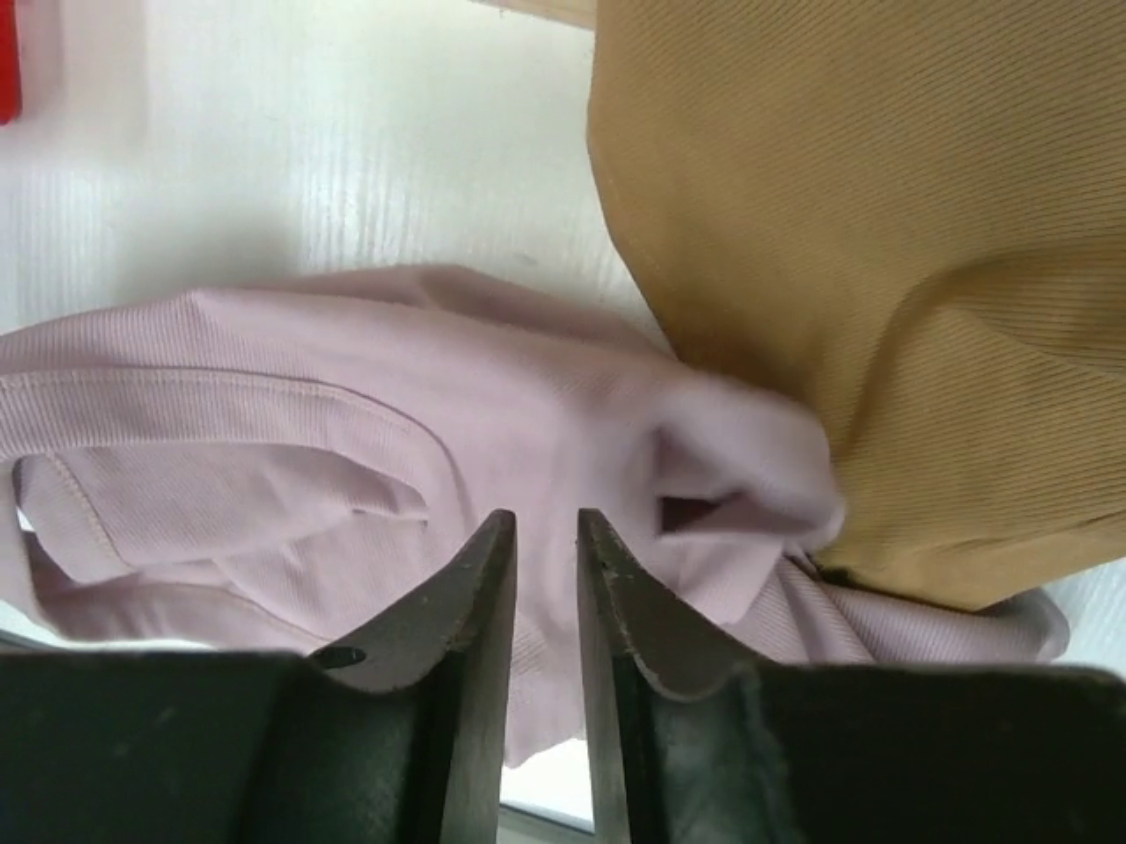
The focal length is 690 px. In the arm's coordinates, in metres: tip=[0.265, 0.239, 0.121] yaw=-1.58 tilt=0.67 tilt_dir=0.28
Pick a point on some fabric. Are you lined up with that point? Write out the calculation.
Fabric: pixel (866, 194)
Spot straight below the gripper: (580, 467)
Offset right in the picture ≈ 0.065 m
Offset up in the picture ≈ 0.072 m
Picture right, in the arm's axes = (cos(yaw), sin(yaw)) = (cos(-1.58), sin(-1.58)) = (-0.009, -1.000)
Picture up, in the arm's axes = (-sin(yaw), cos(yaw)) = (1.000, -0.009)
Move = offset right * picture right + offset up * picture up = 0.065 * (-0.009, -1.000) + 0.072 * (1.000, -0.009) = (0.071, -0.066) m
Target = tip + move = (0.265, 0.239) + (0.071, -0.066) = (0.336, 0.173) m
Length of the move = sqrt(0.071^2 + (-0.066)^2) = 0.097 m
Lined up (within 0.02 m)? 0.097 >= 0.02, so no
